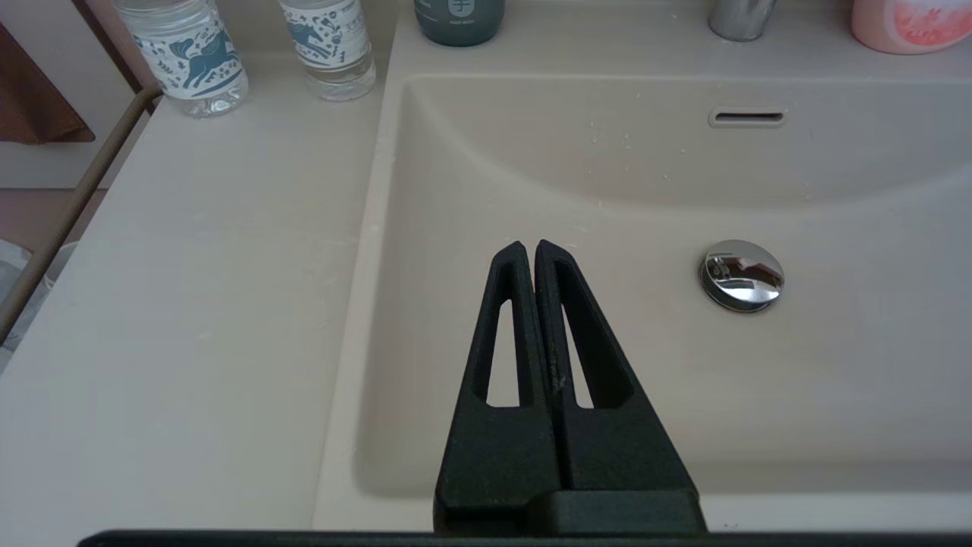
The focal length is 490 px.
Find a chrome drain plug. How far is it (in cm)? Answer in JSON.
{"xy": [740, 272], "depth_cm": 42.1}
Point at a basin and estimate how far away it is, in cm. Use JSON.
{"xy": [808, 392], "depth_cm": 37.2}
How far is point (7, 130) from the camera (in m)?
0.572
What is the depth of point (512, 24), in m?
0.438
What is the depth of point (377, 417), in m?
0.245
